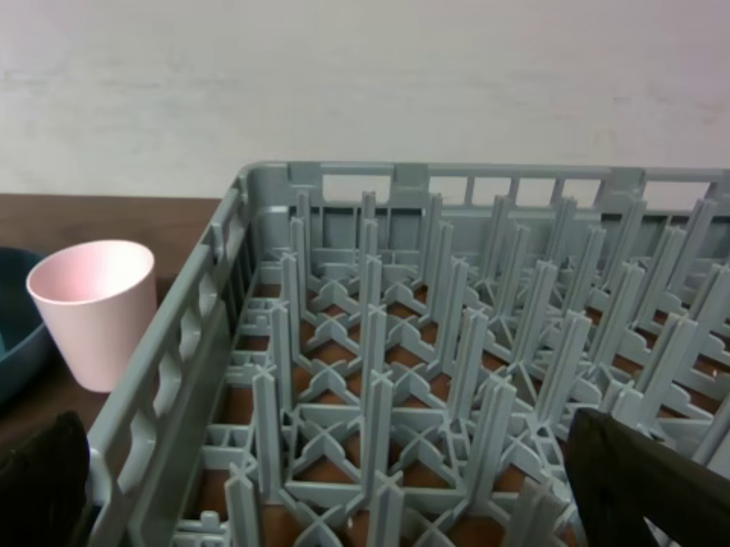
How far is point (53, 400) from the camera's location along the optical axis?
1.010ft

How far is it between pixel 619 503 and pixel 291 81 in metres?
0.546

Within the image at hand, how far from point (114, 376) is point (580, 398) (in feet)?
0.977

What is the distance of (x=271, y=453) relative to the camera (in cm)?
24.6

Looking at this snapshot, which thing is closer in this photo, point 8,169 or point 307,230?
point 307,230

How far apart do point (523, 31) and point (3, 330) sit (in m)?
0.562

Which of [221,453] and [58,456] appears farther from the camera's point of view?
[221,453]

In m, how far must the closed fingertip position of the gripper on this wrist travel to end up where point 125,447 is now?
0.147

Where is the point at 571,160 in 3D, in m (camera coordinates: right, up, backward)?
(0.238, 0.132, -0.597)

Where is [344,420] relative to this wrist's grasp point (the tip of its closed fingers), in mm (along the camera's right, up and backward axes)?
(-3, -53, -201)

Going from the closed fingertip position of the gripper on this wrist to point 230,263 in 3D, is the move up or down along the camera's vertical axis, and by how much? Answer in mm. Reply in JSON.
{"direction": "up", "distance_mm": 42}

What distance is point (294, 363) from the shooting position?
343 mm

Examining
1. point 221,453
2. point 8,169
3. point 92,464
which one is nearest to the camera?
point 92,464

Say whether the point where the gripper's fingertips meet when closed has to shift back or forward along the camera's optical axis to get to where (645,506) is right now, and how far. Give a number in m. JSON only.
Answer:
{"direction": "back", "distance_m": 0.018}

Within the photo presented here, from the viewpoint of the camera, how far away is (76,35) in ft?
1.708

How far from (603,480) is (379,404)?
16.4 centimetres

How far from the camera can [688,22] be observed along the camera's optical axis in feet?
1.723

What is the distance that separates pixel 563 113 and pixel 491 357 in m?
0.338

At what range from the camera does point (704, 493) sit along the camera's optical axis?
0.069 metres

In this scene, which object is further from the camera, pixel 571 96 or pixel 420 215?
pixel 571 96

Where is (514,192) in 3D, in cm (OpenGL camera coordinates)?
(13.2, 7.3, -45.3)

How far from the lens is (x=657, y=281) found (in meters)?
0.391

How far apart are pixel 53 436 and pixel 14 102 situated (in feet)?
2.114

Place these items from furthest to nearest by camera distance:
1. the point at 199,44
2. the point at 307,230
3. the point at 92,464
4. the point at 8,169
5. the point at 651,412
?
1. the point at 8,169
2. the point at 199,44
3. the point at 307,230
4. the point at 651,412
5. the point at 92,464

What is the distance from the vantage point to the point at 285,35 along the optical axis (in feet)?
1.724

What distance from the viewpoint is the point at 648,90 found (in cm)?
55.8

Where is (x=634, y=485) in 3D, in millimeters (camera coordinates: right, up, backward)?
(40, -32, -78)
